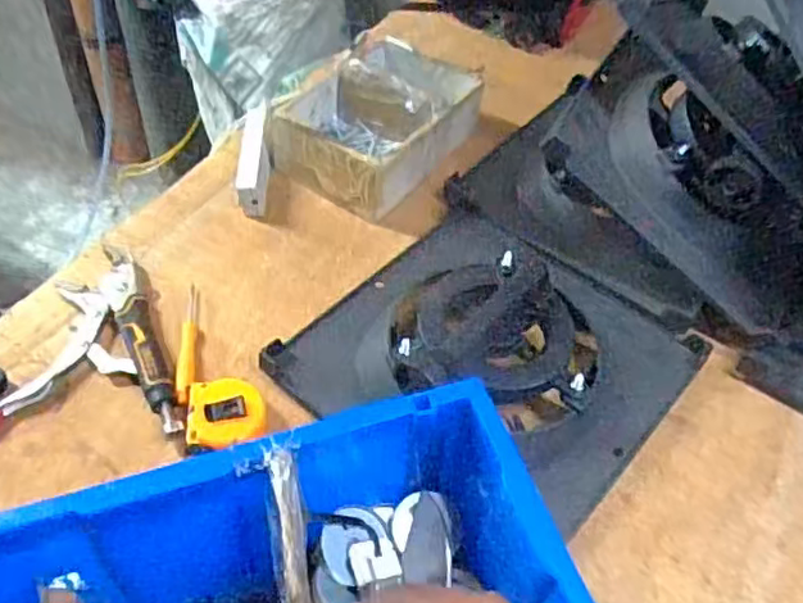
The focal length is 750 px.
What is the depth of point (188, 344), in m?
0.68
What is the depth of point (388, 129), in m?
0.82
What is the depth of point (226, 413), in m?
0.62
